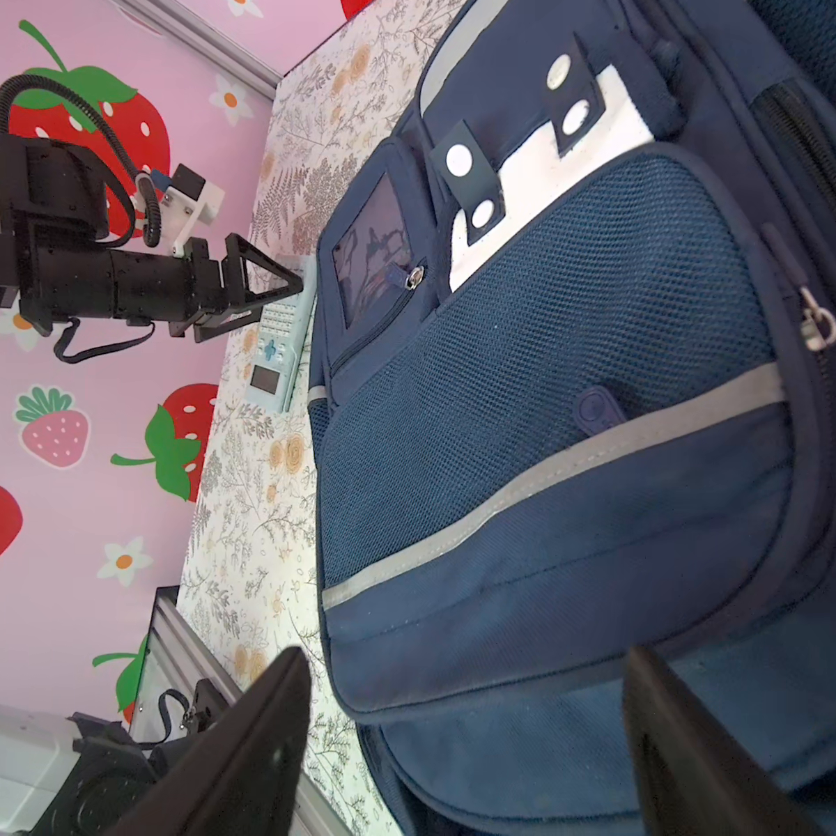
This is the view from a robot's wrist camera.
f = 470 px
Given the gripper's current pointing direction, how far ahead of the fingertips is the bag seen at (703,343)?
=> 56 mm
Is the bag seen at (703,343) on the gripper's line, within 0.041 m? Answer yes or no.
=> no
